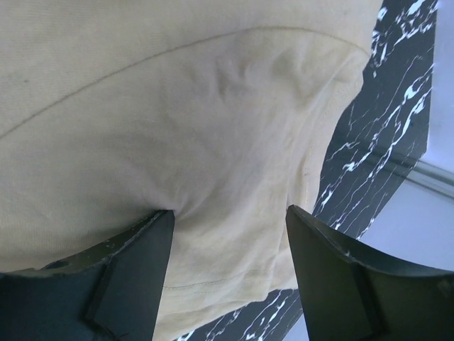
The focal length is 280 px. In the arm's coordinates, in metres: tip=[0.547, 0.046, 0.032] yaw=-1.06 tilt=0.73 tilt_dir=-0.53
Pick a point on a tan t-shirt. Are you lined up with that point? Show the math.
Tan t-shirt: at (194, 108)
Going straight down, the gripper lands at: (219, 204)
Offset right in the picture ≈ -0.010 m
Offset up in the picture ≈ 0.055 m
Picture right, in the arm's axes = (cos(yaw), sin(yaw)) = (cos(-1.06), sin(-1.06)) = (0.489, -0.872)
Picture up, in the arm's axes = (-sin(yaw), cos(yaw)) = (0.872, 0.489)
Move = offset right × picture right + offset up × picture up = -0.010 × (0.489, -0.872) + 0.055 × (0.872, 0.489) = (0.043, 0.036) m
New position = tip + move = (0.547, 0.046) + (0.043, 0.036) = (0.590, 0.082) m
Length of the move = √(0.043² + 0.036²) = 0.056 m
Lined up (within 0.02 m)? 0.056 ≥ 0.02, so no
